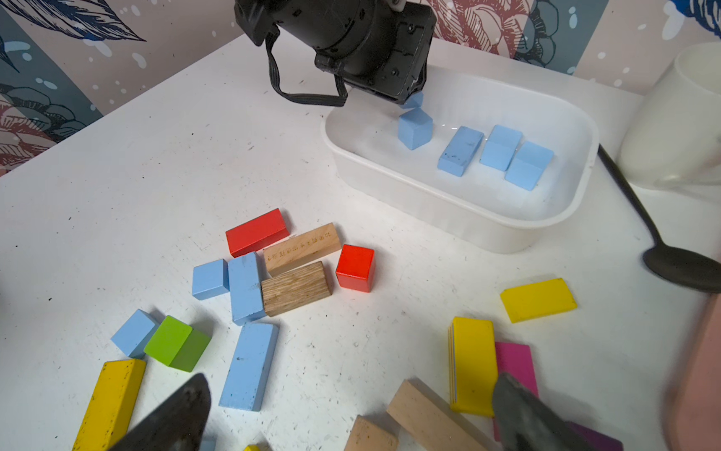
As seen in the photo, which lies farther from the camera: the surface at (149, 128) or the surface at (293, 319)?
the surface at (149, 128)

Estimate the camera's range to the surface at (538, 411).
3.0 inches

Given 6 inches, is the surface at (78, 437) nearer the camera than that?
no

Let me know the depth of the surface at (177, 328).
9.0 inches

